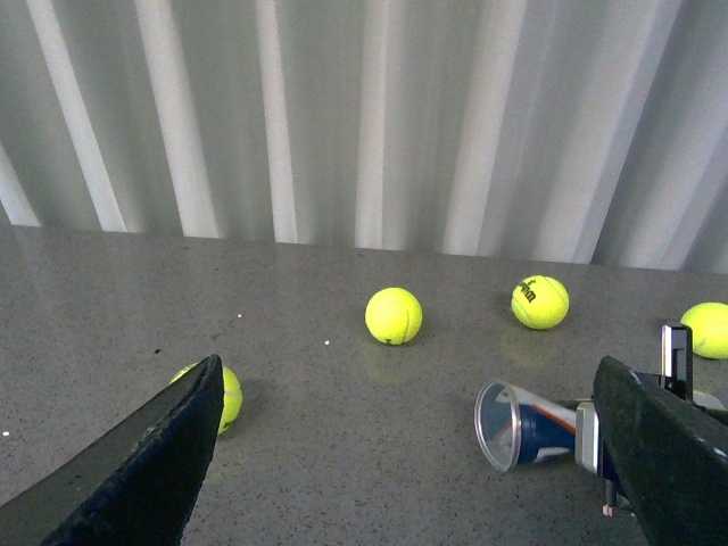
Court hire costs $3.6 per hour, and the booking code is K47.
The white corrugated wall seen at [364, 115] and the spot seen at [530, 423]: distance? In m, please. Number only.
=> 0.477
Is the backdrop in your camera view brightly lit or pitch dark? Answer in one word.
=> Bright
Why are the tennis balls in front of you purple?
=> They aren't purple; the tennis balls are bright yellow-green.
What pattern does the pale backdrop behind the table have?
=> It has vertical ridges or folds running up and down.
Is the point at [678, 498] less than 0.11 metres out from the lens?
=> yep
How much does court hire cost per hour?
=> Court hire costs $3.6 per hour.
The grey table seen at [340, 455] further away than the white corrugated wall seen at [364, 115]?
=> nope
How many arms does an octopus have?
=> Eight arms
